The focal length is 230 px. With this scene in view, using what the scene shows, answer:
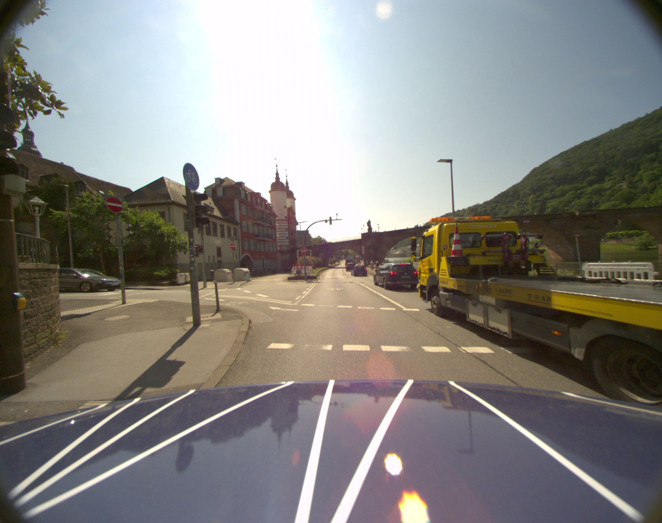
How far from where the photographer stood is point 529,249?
560cm

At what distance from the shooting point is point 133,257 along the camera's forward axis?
25036mm

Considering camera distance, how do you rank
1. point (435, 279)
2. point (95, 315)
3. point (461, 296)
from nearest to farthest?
point (461, 296) < point (435, 279) < point (95, 315)

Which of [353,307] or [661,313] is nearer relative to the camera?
[661,313]

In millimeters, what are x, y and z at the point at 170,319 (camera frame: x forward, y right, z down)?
(6792, -4717, 1611)

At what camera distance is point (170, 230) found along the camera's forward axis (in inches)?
927

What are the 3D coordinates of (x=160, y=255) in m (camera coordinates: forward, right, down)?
(24.33, -17.97, -0.92)

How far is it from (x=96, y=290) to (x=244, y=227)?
1409 inches

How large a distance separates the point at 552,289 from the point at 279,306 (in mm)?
7996

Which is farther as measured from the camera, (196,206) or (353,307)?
(353,307)

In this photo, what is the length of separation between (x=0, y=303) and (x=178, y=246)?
78.6ft

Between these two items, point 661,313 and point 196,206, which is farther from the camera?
point 196,206

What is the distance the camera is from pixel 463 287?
472cm

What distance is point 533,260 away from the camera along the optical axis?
16.6ft

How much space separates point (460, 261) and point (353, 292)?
8.12 m

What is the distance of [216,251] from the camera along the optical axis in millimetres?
36900

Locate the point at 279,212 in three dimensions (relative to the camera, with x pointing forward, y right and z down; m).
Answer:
(68.46, -15.45, -15.32)

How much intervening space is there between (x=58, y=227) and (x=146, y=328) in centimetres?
2348

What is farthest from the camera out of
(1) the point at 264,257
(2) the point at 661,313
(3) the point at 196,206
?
(1) the point at 264,257

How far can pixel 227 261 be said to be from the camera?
131 feet

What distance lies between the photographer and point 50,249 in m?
4.69

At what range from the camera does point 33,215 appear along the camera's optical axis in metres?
19.2

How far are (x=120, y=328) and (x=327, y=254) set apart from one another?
64.6 m
